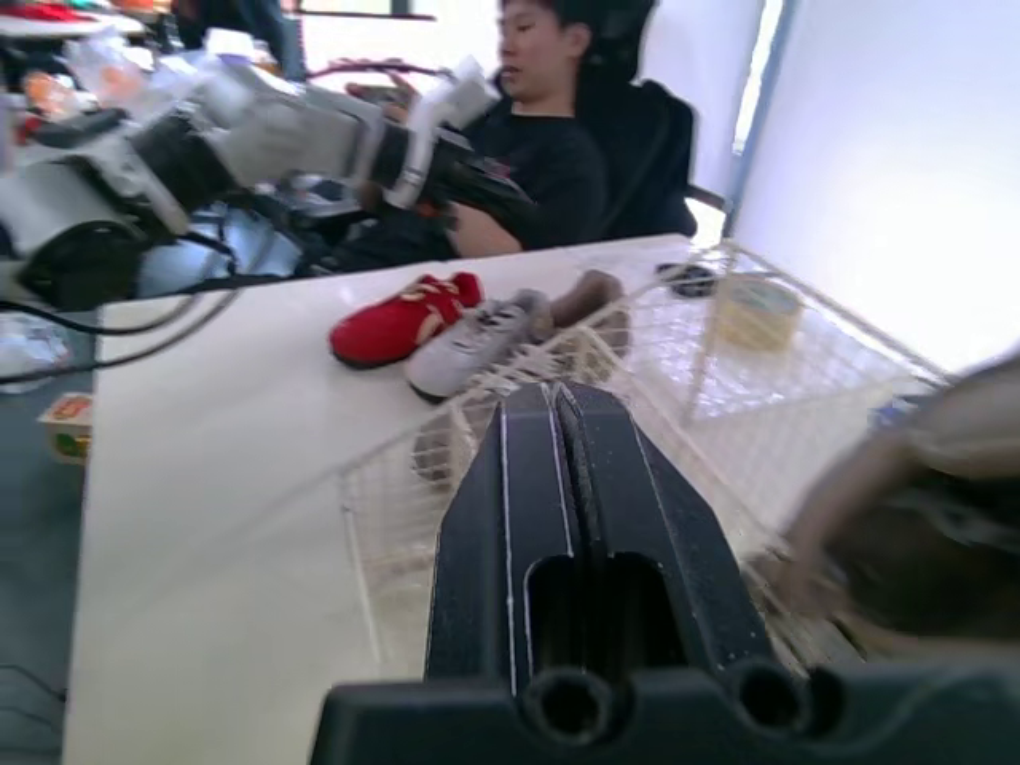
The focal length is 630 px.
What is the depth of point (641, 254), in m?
0.862
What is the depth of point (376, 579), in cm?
41.1
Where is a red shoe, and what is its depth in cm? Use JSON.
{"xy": [388, 330], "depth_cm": 60.7}
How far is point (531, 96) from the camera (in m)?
1.078
